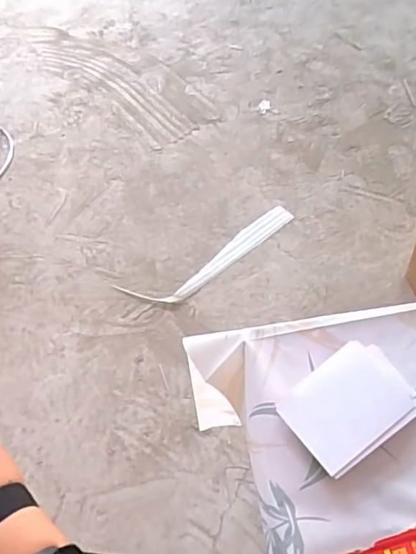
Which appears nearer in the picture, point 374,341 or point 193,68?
point 374,341

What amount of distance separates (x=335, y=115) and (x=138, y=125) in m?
0.59

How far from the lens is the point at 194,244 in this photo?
52.49 inches

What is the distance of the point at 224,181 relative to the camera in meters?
1.47

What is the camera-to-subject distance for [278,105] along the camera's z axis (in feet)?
5.38

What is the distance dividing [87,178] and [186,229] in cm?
35.8

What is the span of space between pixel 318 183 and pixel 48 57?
1.10 meters

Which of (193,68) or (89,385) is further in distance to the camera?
(193,68)

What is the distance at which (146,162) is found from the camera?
1499mm

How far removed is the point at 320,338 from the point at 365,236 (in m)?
0.81

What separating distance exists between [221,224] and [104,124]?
55.3 centimetres

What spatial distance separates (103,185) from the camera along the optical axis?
149.2 cm

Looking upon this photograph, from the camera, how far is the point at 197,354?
0.63 metres

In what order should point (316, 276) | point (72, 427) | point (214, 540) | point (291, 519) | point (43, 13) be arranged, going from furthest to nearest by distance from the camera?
1. point (43, 13)
2. point (316, 276)
3. point (72, 427)
4. point (214, 540)
5. point (291, 519)

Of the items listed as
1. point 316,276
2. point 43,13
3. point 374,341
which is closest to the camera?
point 374,341

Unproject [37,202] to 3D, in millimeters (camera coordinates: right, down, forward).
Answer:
(-484, -211, 1492)

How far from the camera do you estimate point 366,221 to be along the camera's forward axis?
1361mm

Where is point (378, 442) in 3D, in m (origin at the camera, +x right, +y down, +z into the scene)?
(0.162, 0.157, 0.505)

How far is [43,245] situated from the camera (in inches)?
54.89

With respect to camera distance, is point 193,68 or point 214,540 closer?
point 214,540

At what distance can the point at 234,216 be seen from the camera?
1.39m

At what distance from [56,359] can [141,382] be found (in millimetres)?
205

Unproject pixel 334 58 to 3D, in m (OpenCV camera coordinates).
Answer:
(0.417, -0.718, 1.729)
